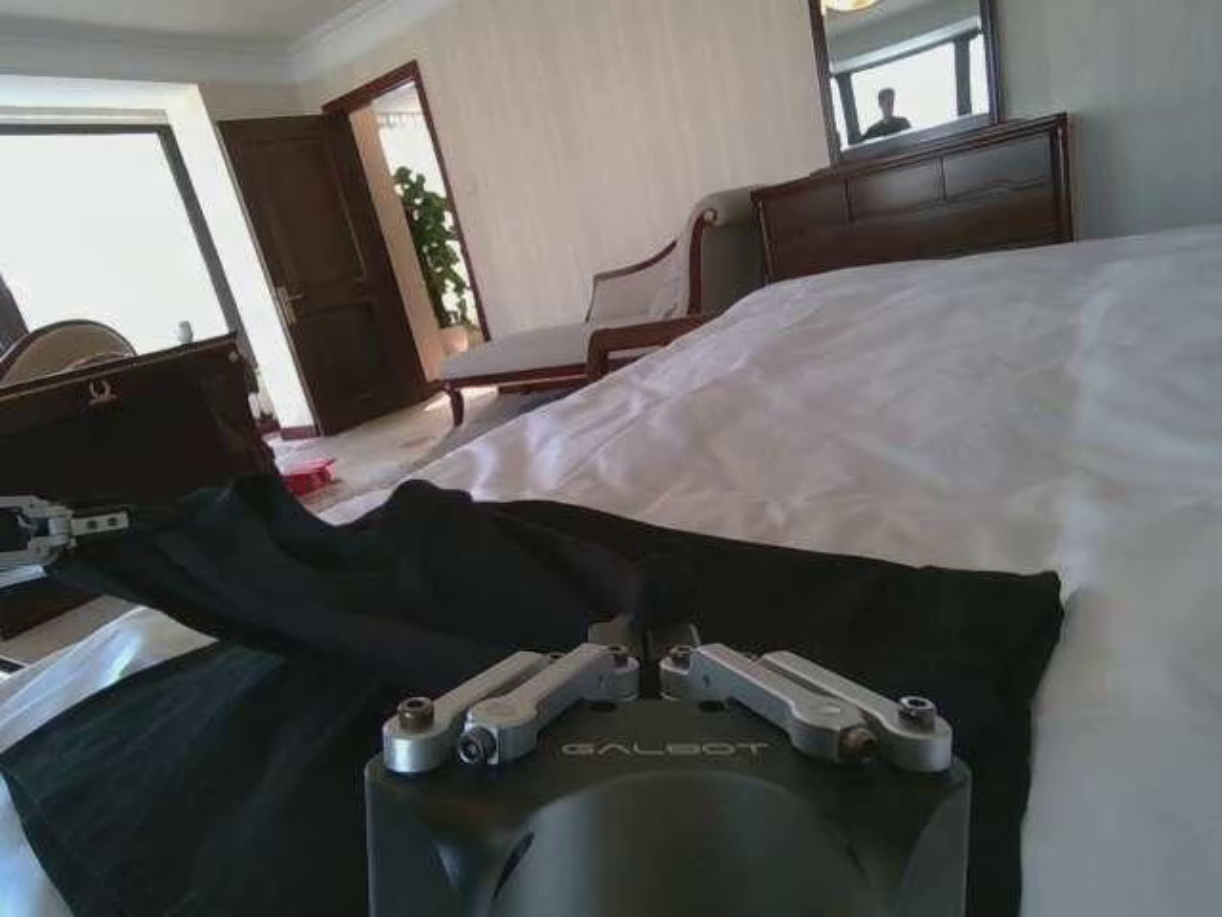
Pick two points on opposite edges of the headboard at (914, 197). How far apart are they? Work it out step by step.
Physical size ≈ 111.6 cm
Edge pixels: (761, 219), (1068, 177)
Size in pixels = √((1068 − 761)² + (219 − 177)²) = 310 px
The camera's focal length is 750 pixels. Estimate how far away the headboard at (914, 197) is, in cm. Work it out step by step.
Depth = focal length × physical size / size in pixels = 750 × 111.6 / 310 = 270.0 cm
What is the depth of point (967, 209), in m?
2.74
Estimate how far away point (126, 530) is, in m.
0.44
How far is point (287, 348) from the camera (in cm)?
475.8
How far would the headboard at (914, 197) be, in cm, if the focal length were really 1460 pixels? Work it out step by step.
Depth = focal length × physical size / size in pixels = 1460 × 111.6 / 310 = 525.6 cm
